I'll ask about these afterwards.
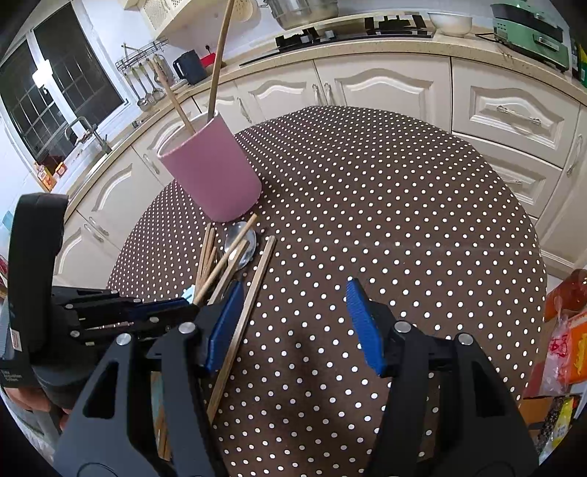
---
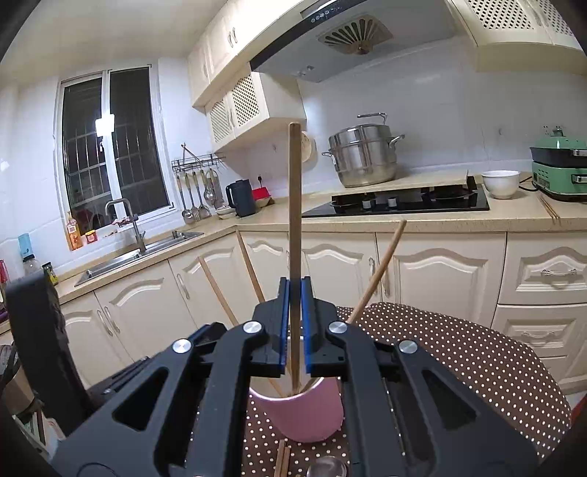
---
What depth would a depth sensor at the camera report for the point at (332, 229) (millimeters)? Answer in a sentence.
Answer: From where the picture was taken, the point at (332, 229) is about 772 mm away.
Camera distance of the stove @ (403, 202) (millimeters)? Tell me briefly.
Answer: The stove @ (403, 202) lies at roughly 741 mm from the camera.
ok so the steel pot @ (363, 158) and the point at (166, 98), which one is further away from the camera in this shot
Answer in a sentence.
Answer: When the steel pot @ (363, 158) and the point at (166, 98) are compared by camera distance, the farther is the point at (166, 98).
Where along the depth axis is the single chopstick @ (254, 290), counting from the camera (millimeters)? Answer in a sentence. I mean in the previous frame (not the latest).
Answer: Seen from the camera, the single chopstick @ (254, 290) lies at a depth of 181 mm.
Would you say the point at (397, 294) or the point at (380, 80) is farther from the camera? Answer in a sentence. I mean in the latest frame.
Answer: Of the point at (397, 294) and the point at (380, 80), the camera is farther from the point at (380, 80).
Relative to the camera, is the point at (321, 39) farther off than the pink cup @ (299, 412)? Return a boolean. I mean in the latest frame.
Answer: True
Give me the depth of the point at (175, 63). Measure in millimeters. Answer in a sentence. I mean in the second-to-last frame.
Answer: The camera's distance to the point at (175, 63) comes out to 971 mm.
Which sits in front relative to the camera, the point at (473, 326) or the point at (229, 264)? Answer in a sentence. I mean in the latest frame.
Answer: The nearer to the camera, of the point at (473, 326) and the point at (229, 264), is the point at (473, 326).
